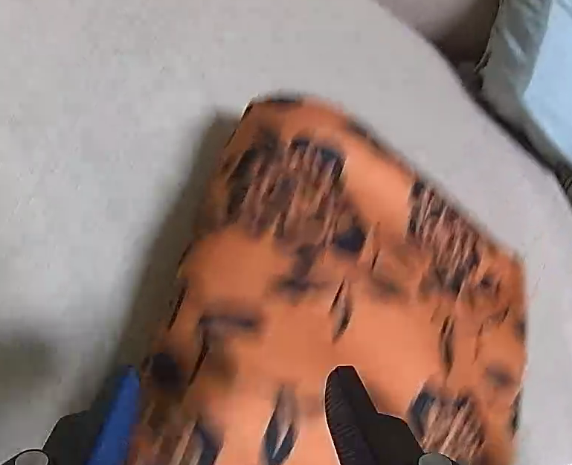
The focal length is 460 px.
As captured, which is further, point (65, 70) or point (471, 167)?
point (471, 167)

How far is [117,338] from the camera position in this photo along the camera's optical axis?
0.191 m

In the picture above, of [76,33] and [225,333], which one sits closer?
[225,333]

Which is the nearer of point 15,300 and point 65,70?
point 15,300

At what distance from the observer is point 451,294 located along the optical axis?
0.836 ft

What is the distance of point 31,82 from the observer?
0.219m

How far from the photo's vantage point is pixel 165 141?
0.257m

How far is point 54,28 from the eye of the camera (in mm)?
245

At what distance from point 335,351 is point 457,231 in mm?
134

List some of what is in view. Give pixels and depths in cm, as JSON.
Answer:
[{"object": "grey pillow", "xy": [556, 27], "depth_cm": 51.8}]

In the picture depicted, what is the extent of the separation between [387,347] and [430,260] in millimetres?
66

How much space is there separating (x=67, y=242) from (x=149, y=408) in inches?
3.66

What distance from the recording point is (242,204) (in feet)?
0.673

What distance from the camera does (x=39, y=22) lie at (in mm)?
240

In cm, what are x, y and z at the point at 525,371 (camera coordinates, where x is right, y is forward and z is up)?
(23.9, 39.1, -12.9)

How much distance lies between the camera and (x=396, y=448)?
0.272ft

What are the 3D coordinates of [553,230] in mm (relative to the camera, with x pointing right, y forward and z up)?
(393, 589, 11)

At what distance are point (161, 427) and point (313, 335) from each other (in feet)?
0.245
